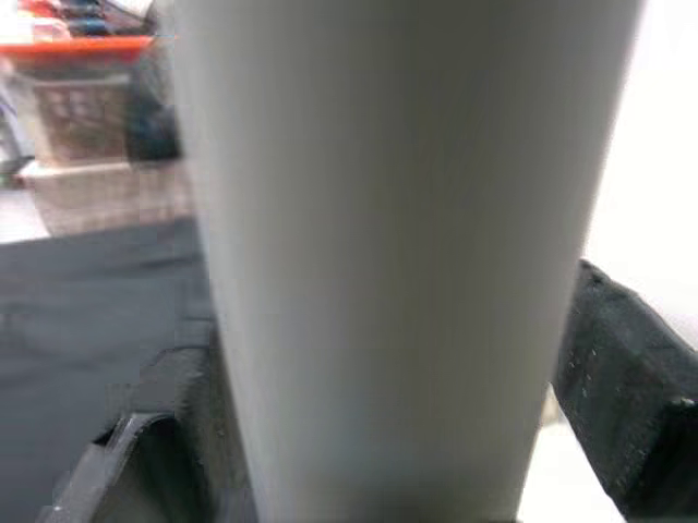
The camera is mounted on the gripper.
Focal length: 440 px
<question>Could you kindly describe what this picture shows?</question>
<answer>A large, smooth grey object fills the middle of the view between dark gripper fingers, with a dark surface and blurry containers, one with an orange top, at the left.</answer>
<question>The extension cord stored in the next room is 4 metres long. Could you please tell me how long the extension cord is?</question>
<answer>4 metres</answer>
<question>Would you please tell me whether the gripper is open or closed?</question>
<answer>The gripper is open, with its fingers apart on either side of a grey object.</answer>
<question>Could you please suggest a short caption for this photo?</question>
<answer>A smooth grey object up close between two black gripper fingers.</answer>
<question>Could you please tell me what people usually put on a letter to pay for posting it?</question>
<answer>A postage stamp</answer>
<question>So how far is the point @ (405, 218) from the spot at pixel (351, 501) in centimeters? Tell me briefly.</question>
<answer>Estimated: 4.2 cm.</answer>
